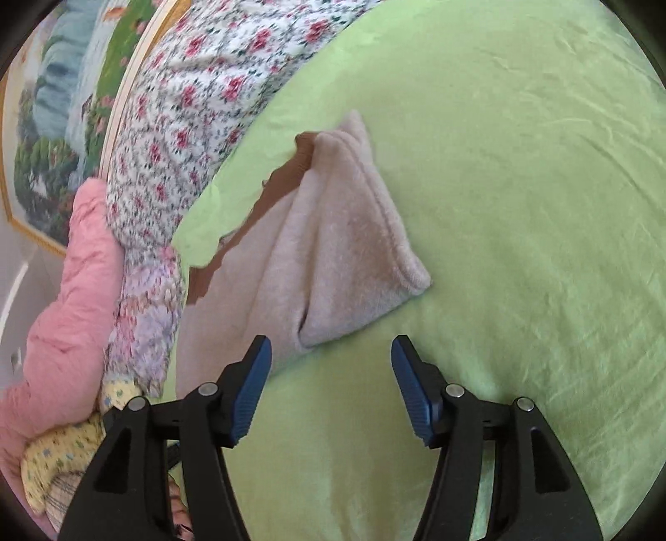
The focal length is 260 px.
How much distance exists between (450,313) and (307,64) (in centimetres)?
46.5

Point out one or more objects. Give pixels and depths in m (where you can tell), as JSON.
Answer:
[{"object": "green sheet", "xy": [540, 208], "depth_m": 0.081}, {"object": "floral quilt", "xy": [200, 108], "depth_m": 0.382}, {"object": "pink cover", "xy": [70, 291]}]

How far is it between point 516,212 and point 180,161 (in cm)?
62.4

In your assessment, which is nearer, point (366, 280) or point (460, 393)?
point (460, 393)

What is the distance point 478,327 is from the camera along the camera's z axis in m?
0.092

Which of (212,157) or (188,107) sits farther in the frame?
(212,157)

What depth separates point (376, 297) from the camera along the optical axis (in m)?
0.136

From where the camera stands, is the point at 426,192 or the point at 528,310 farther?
the point at 426,192

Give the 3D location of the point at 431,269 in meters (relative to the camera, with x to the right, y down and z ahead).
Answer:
(0.052, -0.002, 0.124)

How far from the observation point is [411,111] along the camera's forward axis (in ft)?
0.619

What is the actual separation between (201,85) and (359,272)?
0.488m

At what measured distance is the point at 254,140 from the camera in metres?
0.445

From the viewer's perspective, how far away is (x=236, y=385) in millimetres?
80

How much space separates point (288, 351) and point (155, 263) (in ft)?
2.411

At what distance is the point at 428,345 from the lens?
4.29 inches

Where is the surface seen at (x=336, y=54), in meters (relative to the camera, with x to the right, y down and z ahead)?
(0.010, -0.373, 0.316)

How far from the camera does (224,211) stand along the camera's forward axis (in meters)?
0.526

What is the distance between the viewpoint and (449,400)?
6.9cm
